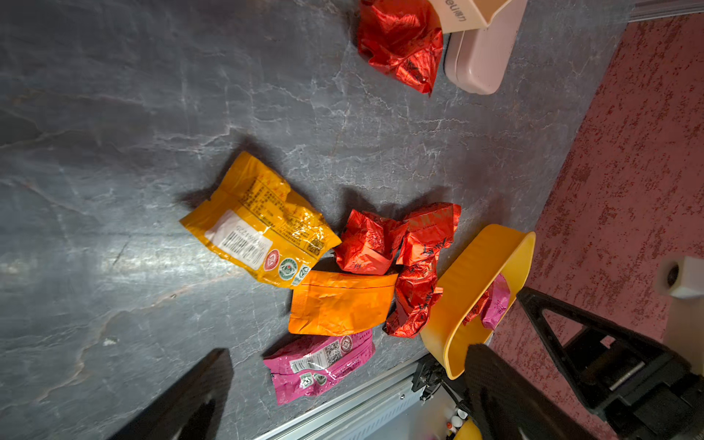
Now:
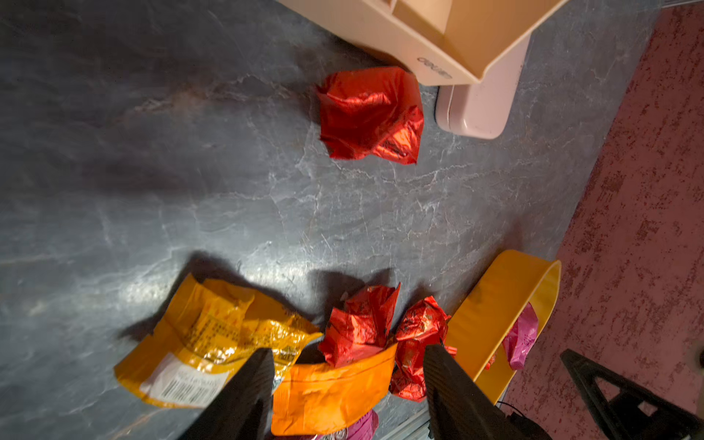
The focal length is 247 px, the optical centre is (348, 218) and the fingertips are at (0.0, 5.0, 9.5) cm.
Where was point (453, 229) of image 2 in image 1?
[448, 182]
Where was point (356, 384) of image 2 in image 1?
[363, 297]
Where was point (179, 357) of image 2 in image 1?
[238, 213]
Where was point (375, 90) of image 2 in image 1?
[409, 11]
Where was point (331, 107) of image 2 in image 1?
[370, 23]
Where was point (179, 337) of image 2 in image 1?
[236, 199]
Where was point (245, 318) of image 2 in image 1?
[287, 200]
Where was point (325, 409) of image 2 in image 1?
[337, 312]
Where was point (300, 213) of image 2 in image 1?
[331, 125]
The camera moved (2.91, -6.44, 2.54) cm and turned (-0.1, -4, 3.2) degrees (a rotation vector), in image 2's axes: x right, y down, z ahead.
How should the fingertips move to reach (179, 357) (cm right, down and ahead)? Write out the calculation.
In image 1: (238, 213)
Lens distortion: small
With the camera's turn undone = (238, 213) rotated by (0.1, 4, -3.2) degrees = (258, 218)
Parallax in y = 218 - 357 = -139 px
Pixels from centre = 218 - 218 = 0 px
Depth = (focal length · move down - pixels from centre · move ahead) / parallax = (247 · (-6.44) - 0 · 2.54) / (-139) = (-1590.68 - 0) / (-139) = -1590.68 / (-139) = 11.4 cm
Right of the camera ≈ -7.8 cm
Down from the camera ≈ 6.0 cm
Offset = (right, down, depth) - fingertips = (-7.8, 6.0, 11.4) - (0.0, 5.0, 9.5) = (-7.8, 1.0, 1.9) cm
Would the fingertips close on that exact spot? no
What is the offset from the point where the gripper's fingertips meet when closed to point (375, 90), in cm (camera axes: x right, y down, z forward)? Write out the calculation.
In image 1: (409, 11)
Lens distortion: small, but non-square pixels can throw off triangulation
Depth by eye ≈ 13.1 cm
Right of the camera ≈ 1.4 cm
Down from the camera ≈ -6.3 cm
Offset = (right, down, depth) - fingertips = (1.4, -6.3, 13.1) - (0.0, 5.0, 9.5) = (1.4, -11.3, 3.6) cm
Would the fingertips close on that exact spot? no
